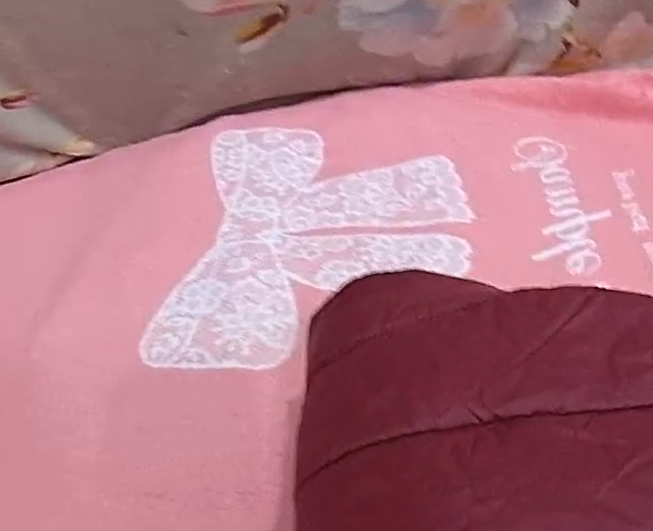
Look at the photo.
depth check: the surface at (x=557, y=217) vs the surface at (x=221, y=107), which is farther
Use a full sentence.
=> Between the surface at (x=221, y=107) and the surface at (x=557, y=217), the one that lies farther from the camera is the surface at (x=221, y=107).
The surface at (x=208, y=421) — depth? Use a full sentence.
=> The scene depth at the surface at (x=208, y=421) is 33.8 cm.
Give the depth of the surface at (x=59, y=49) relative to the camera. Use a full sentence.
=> The camera is separated from the surface at (x=59, y=49) by 53.3 cm.
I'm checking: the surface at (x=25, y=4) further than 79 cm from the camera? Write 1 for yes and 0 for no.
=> 0
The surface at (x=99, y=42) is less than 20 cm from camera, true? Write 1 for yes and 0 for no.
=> 0
